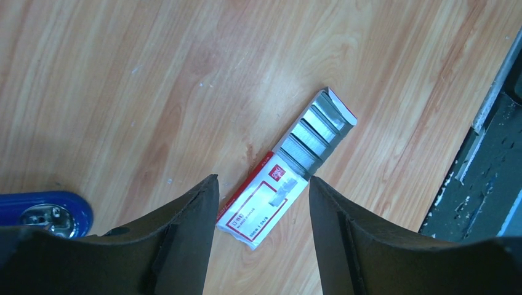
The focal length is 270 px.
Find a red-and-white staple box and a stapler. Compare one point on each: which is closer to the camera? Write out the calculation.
Red-and-white staple box: pixel (286, 178), depth ≈ 19.9 cm
Stapler: pixel (43, 212), depth ≈ 15.3 cm
Compare the depths: 15.3 < 19.9
Closer to the camera: stapler
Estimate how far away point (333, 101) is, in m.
0.200
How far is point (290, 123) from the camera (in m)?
0.204
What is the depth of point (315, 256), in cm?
23.8
